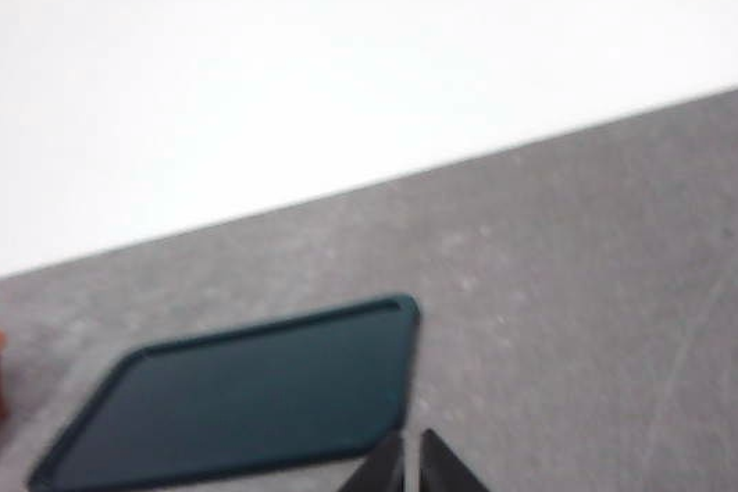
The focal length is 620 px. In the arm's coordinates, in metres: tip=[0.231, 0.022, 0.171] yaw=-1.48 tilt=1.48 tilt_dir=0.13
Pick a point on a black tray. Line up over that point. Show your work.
Black tray: pixel (238, 412)
Where the gripper would land: below the picture
Gap right in the picture ≈ -0.169 m
Gap up in the picture ≈ 0.251 m
Picture right, in the arm's axes = (cos(yaw), sin(yaw)) = (cos(-1.48), sin(-1.48)) = (0.091, -0.996)
Picture up, in the arm's axes = (-sin(yaw), cos(yaw)) = (0.996, 0.091)
Move = gap right × picture right + gap up × picture up = -0.169 × (0.091, -0.996) + 0.251 × (0.996, 0.091) = (0.235, 0.191) m
Target = tip + move = (0.231, 0.022) + (0.235, 0.191) = (0.466, 0.213) m
Distance to move = √(0.235² + 0.191²) = 0.303 m
Lined up to begin with (within 0.02 m)? 0.303 ≥ 0.02, so no
